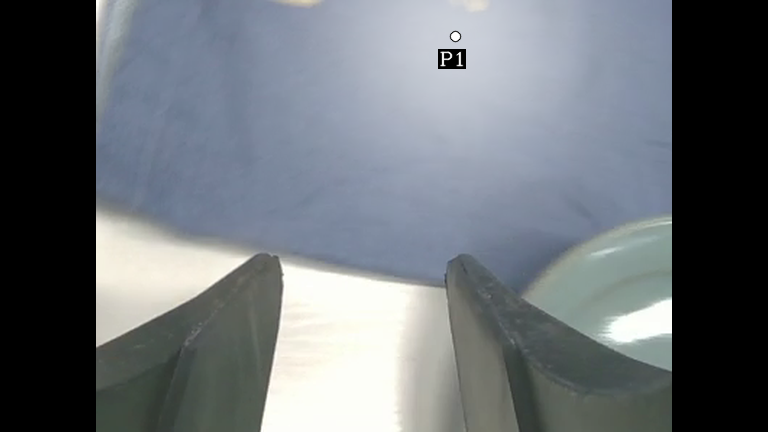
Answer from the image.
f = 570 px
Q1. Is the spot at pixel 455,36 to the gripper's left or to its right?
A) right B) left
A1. A) right

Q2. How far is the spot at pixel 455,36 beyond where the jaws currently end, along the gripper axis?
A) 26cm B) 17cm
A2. B) 17cm

